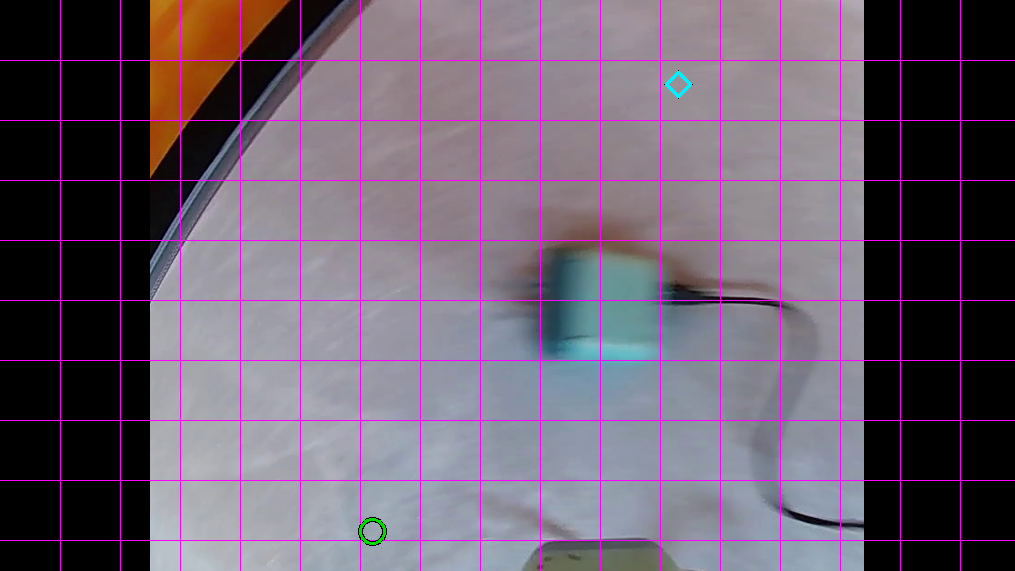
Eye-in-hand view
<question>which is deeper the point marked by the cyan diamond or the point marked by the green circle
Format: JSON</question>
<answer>{"result": "point marked by the cyan diamond"}</answer>
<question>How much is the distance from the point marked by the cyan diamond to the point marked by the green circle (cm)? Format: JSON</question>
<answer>{"result_cm": 24.8}</answer>
